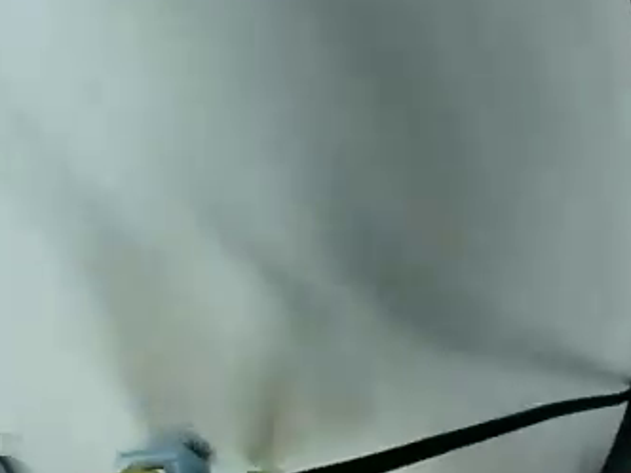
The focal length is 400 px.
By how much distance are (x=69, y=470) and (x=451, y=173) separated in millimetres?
156

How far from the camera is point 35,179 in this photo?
2.63 inches

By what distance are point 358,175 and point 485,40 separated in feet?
0.135

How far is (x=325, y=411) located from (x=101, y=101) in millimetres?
97

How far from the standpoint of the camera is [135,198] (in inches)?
2.88

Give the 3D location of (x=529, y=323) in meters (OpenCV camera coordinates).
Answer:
(0.065, 0.023, 0.105)

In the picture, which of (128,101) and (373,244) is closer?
(128,101)

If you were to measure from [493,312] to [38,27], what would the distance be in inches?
4.87

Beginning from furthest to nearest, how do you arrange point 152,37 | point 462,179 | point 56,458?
1. point 56,458
2. point 462,179
3. point 152,37

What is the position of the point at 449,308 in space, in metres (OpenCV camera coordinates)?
(0.035, 0.017, 0.097)

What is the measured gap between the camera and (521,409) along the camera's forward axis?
125 millimetres

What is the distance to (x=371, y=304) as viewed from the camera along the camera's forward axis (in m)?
0.093

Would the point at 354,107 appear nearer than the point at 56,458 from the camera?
Yes

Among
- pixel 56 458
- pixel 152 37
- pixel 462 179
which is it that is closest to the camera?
pixel 152 37

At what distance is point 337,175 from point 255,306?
0.034 meters

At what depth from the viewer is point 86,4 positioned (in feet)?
0.182

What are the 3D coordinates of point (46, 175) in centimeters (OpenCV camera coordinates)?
(-5.3, -1.4, 6.7)

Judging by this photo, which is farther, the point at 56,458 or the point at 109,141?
the point at 56,458

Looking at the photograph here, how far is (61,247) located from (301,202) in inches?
2.06

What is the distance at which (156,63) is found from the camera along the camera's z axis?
0.063 metres

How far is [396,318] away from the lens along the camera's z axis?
96 mm

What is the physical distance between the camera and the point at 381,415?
11.1cm

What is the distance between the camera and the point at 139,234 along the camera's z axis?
0.250ft
